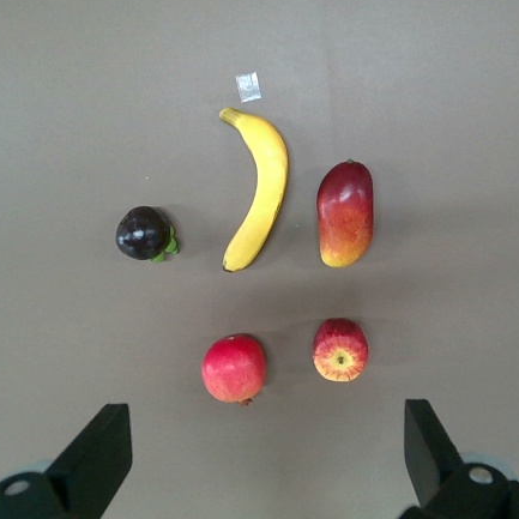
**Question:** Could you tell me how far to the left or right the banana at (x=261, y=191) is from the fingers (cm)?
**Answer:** left: 3.3 centimetres

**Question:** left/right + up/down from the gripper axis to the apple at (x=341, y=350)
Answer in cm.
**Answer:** right: 5.8 centimetres / down: 10.4 centimetres

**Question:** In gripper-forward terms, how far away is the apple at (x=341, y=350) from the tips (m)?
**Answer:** around 0.370 metres

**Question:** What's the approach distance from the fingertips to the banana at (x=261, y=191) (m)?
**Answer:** around 0.368 metres

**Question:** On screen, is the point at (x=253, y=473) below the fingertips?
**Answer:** yes

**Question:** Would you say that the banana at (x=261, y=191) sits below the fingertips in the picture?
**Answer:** no

